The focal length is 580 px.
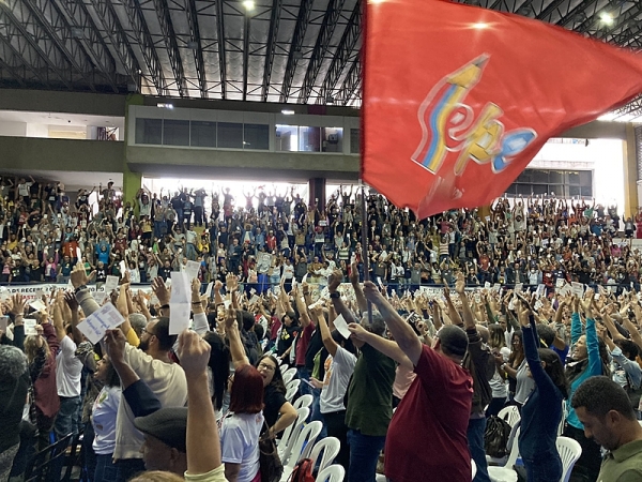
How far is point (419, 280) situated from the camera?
55.6ft

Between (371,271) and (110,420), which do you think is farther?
(371,271)

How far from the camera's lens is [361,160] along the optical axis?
3.44 meters

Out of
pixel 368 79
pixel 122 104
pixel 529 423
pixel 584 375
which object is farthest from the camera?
pixel 122 104

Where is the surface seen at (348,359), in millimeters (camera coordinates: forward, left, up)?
(5148, -241, -1044)

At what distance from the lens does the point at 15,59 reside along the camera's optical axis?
24.1m

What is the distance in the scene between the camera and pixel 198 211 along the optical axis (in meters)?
22.5

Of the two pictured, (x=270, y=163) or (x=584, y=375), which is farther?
(x=270, y=163)

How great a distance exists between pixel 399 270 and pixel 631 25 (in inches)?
459

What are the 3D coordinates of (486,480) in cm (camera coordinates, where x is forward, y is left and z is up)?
(440, -125, -181)

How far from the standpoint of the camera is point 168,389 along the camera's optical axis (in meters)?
3.16

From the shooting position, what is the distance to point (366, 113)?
10.9 feet

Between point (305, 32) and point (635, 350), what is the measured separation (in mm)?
17478

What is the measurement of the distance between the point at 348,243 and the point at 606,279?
9.01 meters

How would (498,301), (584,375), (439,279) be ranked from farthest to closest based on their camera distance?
(439,279) > (498,301) > (584,375)

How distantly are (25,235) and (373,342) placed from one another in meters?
19.8

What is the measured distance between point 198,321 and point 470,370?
2.11 meters

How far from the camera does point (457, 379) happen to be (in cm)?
310

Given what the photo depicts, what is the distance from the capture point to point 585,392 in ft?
8.18

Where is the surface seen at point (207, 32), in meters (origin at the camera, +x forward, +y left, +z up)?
(20.78, 4.06, 7.42)

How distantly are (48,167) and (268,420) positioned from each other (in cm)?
2472

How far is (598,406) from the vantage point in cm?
243
